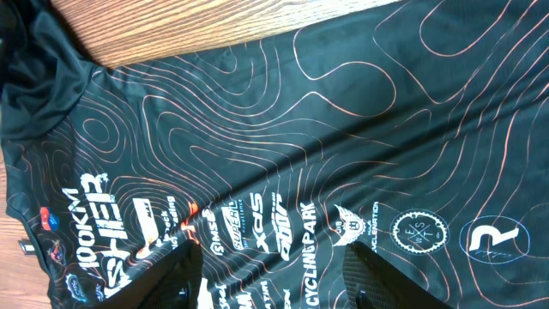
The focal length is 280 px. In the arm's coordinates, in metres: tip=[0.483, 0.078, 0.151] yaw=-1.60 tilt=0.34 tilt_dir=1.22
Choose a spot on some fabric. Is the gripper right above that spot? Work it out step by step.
Fabric: pixel (336, 133)
Going straight down, the gripper lands at: (331, 138)
Gap right in the picture: about 0.004 m
Gap up in the picture: about 0.004 m
Picture right, in the arm's axes = (cos(yaw), sin(yaw)) = (cos(-1.60), sin(-1.60)) = (-0.029, -1.000)
Picture up, in the arm's axes = (-sin(yaw), cos(yaw)) = (1.000, -0.029)
Move = gap right * picture right + gap up * picture up = 0.004 * (-0.029, -1.000) + 0.004 * (1.000, -0.029) = (0.004, -0.004) m
Target = tip + move = (0.483, 0.078) + (0.004, -0.004) = (0.487, 0.074) m
Length of the move = sqrt(0.004^2 + (-0.004)^2) = 0.006 m
Lined up (within 0.02 m)? 0.006 < 0.02, so yes
